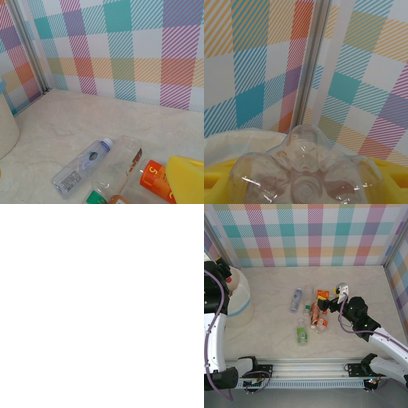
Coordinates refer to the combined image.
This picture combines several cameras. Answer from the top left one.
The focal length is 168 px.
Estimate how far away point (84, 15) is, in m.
0.578
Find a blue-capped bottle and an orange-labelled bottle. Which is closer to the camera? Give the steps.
Blue-capped bottle: at (81, 168), depth ≈ 38.4 cm
Orange-labelled bottle: at (154, 178), depth ≈ 31.6 cm
Compare the depths: 31.6 < 38.4
Answer: orange-labelled bottle
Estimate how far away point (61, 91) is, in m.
0.846
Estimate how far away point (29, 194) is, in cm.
40.9
